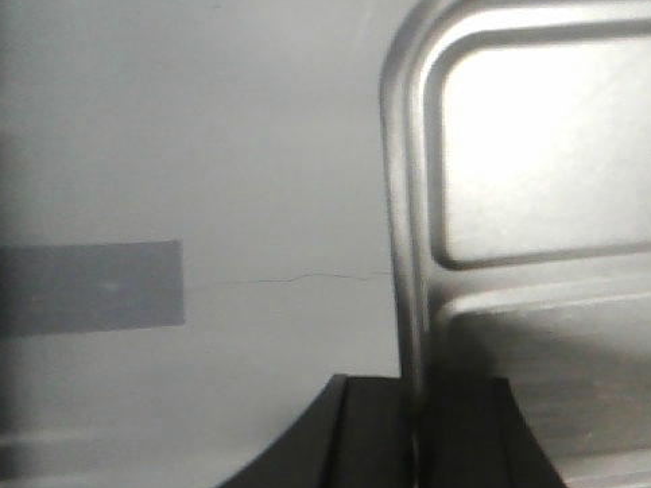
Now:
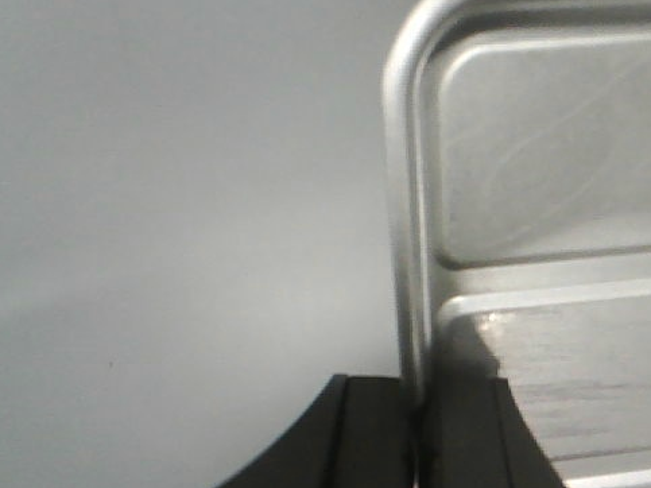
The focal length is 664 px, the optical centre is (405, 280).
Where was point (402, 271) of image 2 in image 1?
[397, 274]
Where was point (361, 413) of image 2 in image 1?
on the gripper
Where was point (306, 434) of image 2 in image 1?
on the gripper
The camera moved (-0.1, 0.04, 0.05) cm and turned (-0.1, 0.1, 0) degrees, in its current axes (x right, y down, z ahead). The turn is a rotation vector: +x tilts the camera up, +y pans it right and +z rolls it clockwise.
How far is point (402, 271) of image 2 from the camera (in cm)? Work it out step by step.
Match in image 1: (397, 274)
Lens distortion: small
Corrected for the turn = (397, 274) rotated by (0.1, -0.1, 0) degrees = (396, 273)
Shift in x = 396 − 402 = -6 px, too small to triangulate
Depth by eye ≈ 11.1 cm
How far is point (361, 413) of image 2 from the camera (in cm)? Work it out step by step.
Match in image 1: it moves with the camera, so can't triangulate
Depth by eye ≈ 10.2 cm
